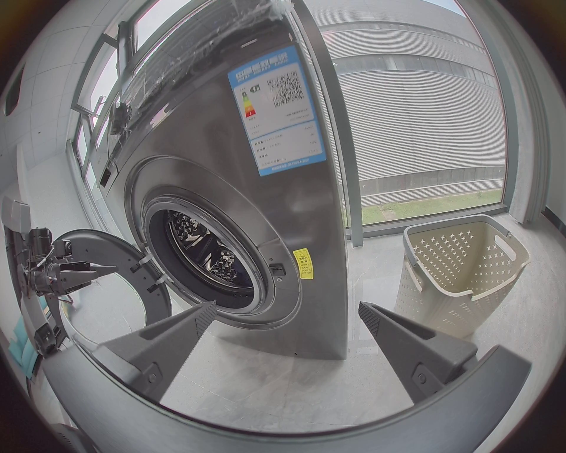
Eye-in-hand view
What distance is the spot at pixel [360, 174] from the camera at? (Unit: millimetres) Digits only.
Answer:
778
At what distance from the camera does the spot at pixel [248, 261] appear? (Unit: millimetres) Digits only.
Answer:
232
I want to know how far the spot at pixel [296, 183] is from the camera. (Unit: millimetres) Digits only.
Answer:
149
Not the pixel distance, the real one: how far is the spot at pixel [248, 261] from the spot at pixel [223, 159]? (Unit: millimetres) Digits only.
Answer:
151
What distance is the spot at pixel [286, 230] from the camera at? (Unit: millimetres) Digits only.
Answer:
180
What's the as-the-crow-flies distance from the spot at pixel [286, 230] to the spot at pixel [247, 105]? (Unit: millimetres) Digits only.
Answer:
138
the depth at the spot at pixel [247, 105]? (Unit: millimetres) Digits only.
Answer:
119
